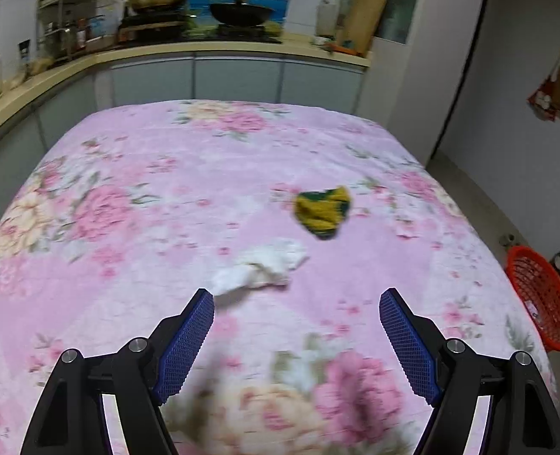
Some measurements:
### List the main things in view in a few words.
Table, crumpled items, basket, counter, stove, pan

### So is the crumpled white tissue at x=263, y=267 further from the camera than 10 cm, would you say? (yes/no)
Yes

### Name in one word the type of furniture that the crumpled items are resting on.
table

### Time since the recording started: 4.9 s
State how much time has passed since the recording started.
4.9 s

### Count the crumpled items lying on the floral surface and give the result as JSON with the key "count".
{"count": 2}

### What's the depth of the kitchen counter at x=146, y=50 in this frame, in centimeters?
About 75.5 cm

